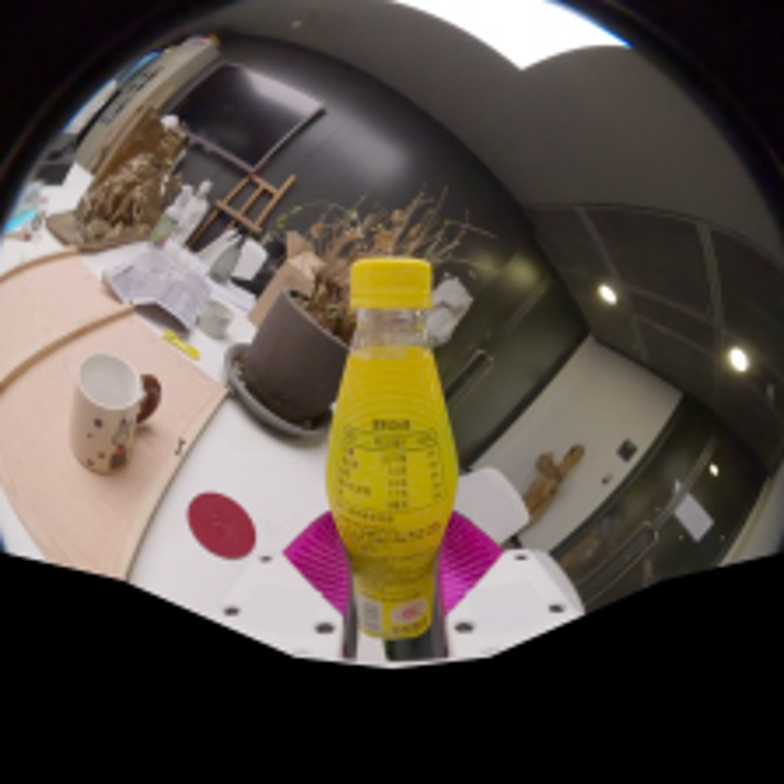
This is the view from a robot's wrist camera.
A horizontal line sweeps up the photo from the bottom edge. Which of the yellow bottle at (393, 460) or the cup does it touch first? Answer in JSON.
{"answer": "the yellow bottle"}

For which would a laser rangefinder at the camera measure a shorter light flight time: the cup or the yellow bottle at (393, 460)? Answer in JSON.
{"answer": "the yellow bottle"}

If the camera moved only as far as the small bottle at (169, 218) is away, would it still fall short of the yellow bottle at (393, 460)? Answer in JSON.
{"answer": "no"}

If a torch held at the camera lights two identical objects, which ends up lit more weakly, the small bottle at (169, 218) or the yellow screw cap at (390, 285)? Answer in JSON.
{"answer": "the small bottle"}

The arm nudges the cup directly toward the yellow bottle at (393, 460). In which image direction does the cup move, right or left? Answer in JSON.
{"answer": "right"}

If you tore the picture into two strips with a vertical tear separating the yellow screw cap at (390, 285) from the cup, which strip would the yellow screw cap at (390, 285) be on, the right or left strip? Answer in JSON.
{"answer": "right"}

